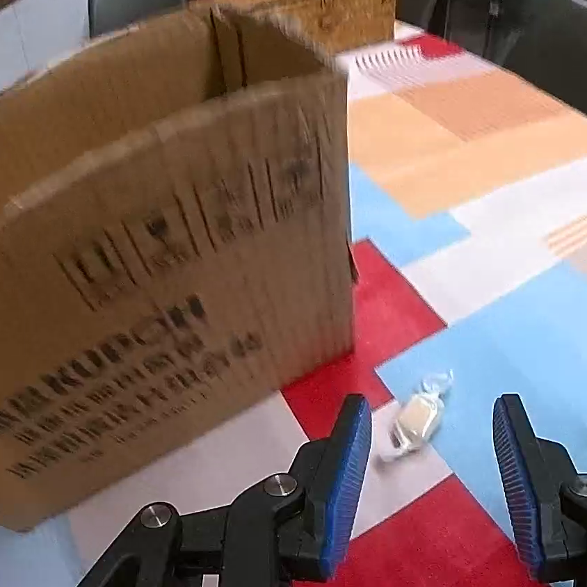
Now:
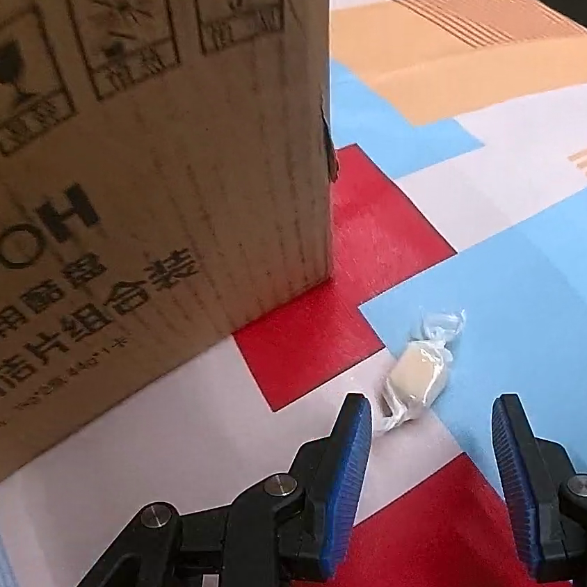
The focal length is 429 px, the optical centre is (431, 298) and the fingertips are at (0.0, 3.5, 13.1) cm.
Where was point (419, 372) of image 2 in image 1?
[419, 415]
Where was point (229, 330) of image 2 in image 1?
[279, 387]
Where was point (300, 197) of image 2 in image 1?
[333, 297]
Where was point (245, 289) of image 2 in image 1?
[293, 358]
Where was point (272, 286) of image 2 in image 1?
[312, 355]
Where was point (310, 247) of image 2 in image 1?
[339, 328]
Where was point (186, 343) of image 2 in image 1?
[249, 396]
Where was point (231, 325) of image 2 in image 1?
[281, 384]
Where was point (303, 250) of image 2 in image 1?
[334, 329]
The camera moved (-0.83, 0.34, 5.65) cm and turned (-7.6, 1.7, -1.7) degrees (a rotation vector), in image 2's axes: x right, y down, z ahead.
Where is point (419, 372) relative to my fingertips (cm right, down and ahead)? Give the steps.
Same point in image 1: (419, 415)
Lens distortion: too large to triangulate
Depth ≈ 13.9 cm
Right of the camera = (x - centre x) · depth / focal length = (419 - 431) · 13.9 / 429 = -0.4 cm
Down from the camera = (y - centre y) · depth / focal length = (372 - 298) · 13.9 / 429 = 2.4 cm
From the fingertips = (right, down, depth) - fingertips = (-0.4, 2.4, 13.9) - (0.0, 3.5, 13.1) = (-0.4, -1.1, 0.8) cm
Between the fingers? maybe
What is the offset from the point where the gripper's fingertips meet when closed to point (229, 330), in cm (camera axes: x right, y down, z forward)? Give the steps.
Same point in image 1: (279, 387)
Lens distortion: too large to triangulate
Depth ≈ 14.1 cm
Right of the camera ≈ -7.2 cm
Down from the camera ≈ 1.1 cm
From the fingertips = (right, down, depth) - fingertips = (-7.2, 1.1, 14.1) - (0.0, 3.5, 13.1) = (-7.2, -2.4, 1.0) cm
Between the fingers? no
